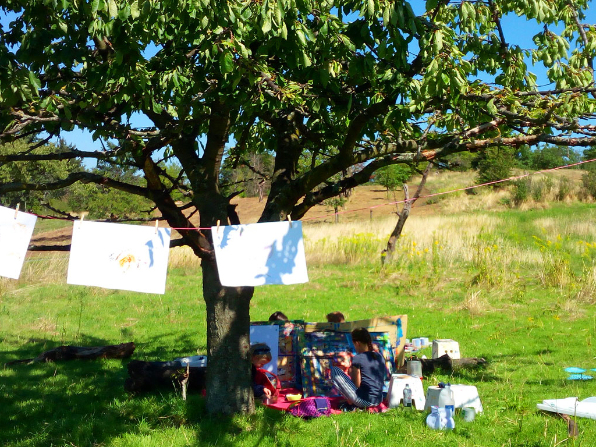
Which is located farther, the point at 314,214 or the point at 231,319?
the point at 314,214

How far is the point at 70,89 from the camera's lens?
17.1 feet

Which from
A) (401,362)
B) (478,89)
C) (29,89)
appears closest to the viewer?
(29,89)

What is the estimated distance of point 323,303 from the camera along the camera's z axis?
13.4 m

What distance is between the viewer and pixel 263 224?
5.28m

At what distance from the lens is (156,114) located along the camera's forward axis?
581cm

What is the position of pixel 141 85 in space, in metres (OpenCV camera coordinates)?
(-1.03, -0.91, 4.51)

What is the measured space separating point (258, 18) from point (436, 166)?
300 centimetres

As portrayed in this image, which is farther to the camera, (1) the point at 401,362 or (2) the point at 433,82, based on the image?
(1) the point at 401,362

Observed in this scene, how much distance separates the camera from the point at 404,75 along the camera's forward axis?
517cm

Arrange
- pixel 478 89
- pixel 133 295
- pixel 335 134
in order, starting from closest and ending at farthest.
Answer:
pixel 478 89 < pixel 335 134 < pixel 133 295

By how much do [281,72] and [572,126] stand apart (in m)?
2.32

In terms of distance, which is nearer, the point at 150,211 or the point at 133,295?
the point at 150,211

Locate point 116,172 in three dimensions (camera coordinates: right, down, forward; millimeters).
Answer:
(-2121, -594, 7948)

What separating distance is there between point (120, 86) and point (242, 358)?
258 cm

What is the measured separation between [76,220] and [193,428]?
203cm

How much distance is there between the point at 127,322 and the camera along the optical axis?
1185 centimetres

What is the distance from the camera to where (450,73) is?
444cm

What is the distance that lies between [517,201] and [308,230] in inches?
792

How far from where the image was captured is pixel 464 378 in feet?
24.9

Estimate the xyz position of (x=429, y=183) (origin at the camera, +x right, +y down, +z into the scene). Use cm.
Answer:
(930, -281, 4792)

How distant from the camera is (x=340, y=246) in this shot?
19334mm

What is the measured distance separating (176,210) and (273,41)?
1972mm
